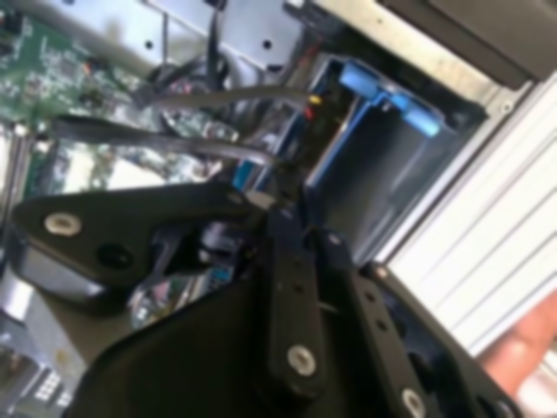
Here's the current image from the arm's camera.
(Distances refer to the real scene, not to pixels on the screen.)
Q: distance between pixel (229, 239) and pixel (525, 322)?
I'd say 56.9cm.
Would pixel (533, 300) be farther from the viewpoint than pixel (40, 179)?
yes
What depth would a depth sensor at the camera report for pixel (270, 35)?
I'd say 19.0cm.
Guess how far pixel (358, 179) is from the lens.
Roughly 24.0cm.
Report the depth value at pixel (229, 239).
It's 10.7cm away.
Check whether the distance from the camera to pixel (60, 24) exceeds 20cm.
yes
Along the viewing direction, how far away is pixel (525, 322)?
Close to 50.1cm.
